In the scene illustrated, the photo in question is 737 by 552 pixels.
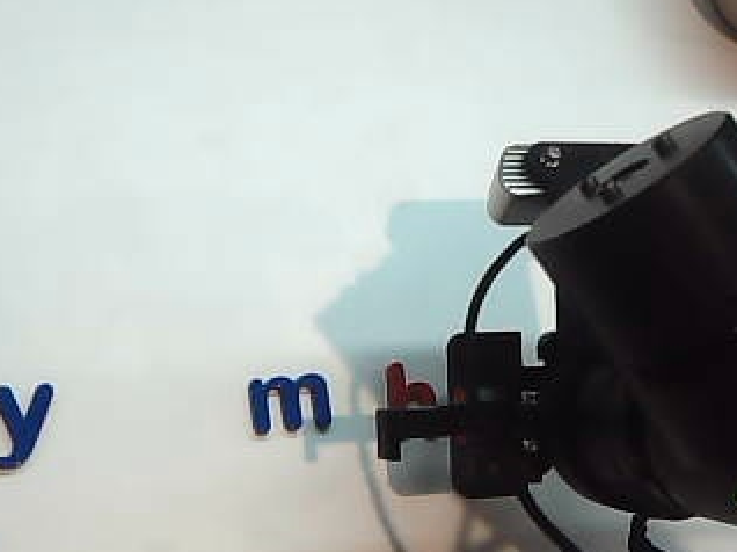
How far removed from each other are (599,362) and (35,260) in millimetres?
233

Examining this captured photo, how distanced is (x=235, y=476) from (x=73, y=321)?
0.09 metres

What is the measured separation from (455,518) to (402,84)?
0.21 m

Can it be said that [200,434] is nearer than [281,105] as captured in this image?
Yes

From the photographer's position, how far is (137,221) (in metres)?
0.45

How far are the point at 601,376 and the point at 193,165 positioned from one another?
21.4 centimetres

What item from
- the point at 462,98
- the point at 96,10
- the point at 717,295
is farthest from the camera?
the point at 462,98

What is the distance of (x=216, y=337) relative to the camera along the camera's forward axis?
1.460ft

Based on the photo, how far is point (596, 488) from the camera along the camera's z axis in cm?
35.3

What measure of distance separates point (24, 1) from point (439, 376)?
0.25m

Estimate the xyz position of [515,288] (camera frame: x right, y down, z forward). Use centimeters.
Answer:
(6.9, 0.6, 49.3)

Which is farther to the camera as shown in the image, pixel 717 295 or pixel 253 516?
pixel 253 516

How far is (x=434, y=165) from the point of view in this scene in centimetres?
50.3

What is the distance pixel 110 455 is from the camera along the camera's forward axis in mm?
417

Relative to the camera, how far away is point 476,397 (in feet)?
1.22

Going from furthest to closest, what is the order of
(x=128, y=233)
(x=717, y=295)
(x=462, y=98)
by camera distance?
(x=462, y=98) > (x=128, y=233) > (x=717, y=295)

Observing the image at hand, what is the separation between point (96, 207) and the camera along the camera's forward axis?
17.65 inches

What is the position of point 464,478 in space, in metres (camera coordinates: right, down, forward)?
(0.034, 0.072, 0.373)

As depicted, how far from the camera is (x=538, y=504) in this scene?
46.1 cm

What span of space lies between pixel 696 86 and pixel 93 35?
0.31 metres

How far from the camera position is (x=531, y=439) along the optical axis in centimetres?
36.8

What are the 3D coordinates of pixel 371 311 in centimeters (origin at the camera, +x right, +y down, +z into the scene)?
(0.2, 1.6, 46.9)

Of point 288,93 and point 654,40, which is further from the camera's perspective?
point 654,40
